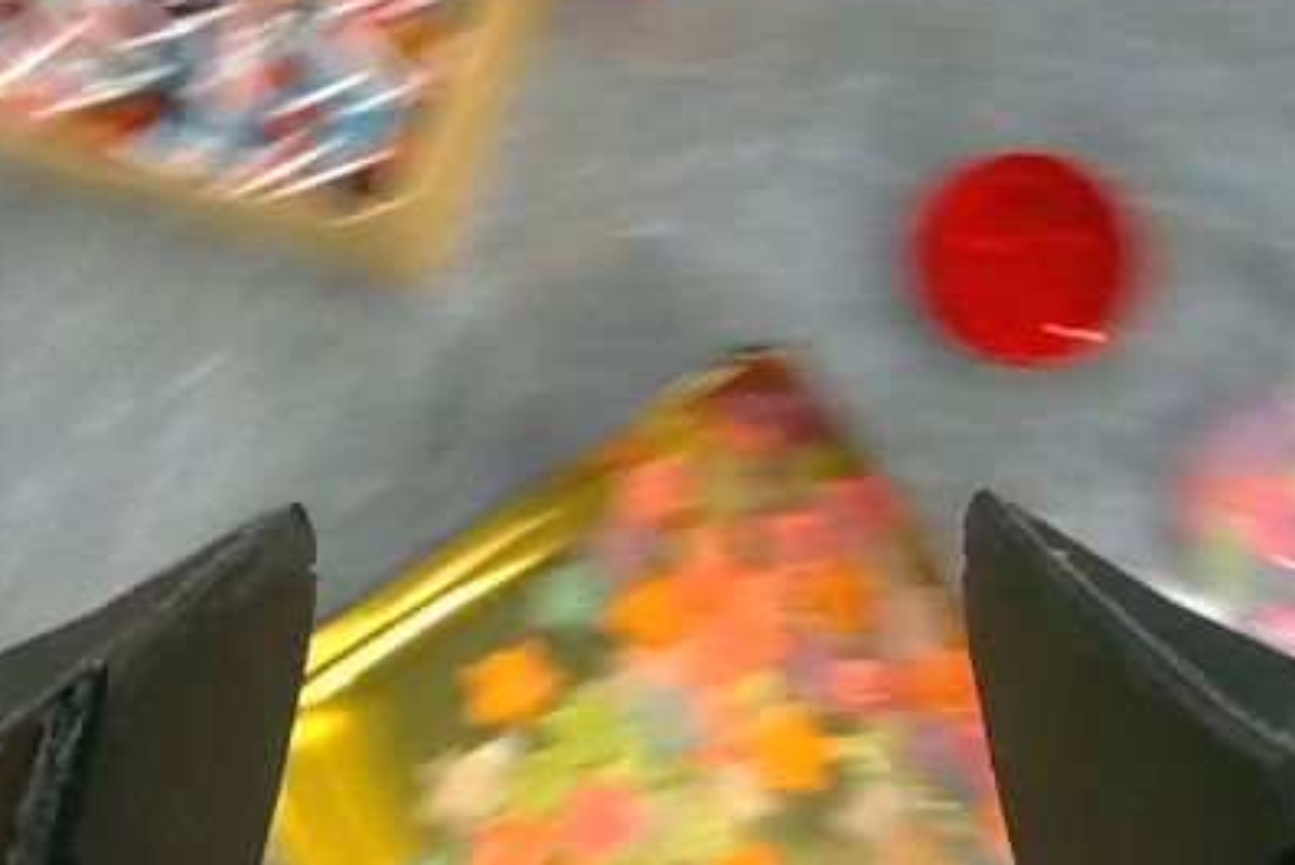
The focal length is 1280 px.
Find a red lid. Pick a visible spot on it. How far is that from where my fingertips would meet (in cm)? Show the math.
Where the fingertips would meet: at (634, 537), depth ≈ 14.9 cm
Red lid: at (1025, 249), depth ≈ 37.3 cm
Ahead = object depth - fingertip depth = 37.3 - 14.9 = 22.4 cm
Right of the fingertips ≈ 11.2 cm
Down from the fingertips ≈ -5.6 cm
Total distance = √(ahead² + right² + down²) = √(22.4² + 11.2² + (-5.6)²) = 25.7 cm
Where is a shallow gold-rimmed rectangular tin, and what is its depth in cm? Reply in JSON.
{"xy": [640, 853], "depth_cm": 32.9}
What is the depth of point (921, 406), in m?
0.368
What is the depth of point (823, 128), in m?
0.396
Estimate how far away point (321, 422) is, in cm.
38.1
